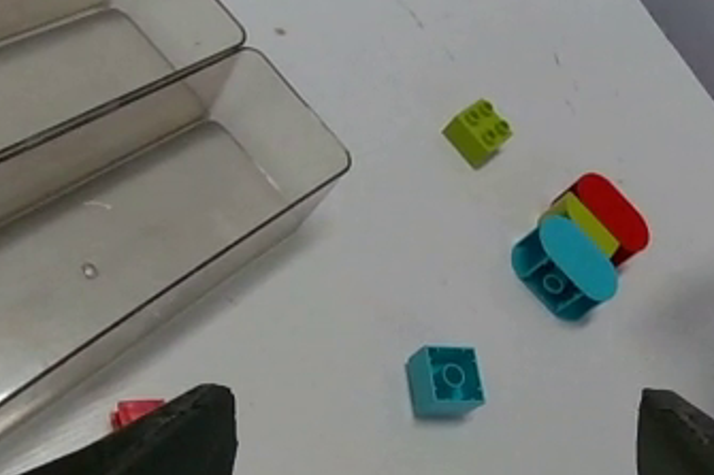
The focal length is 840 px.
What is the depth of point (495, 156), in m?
0.560
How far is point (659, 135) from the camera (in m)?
0.679
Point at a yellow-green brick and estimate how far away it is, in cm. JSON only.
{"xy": [474, 133], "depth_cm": 53.1}
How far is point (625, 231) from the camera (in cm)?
55.0
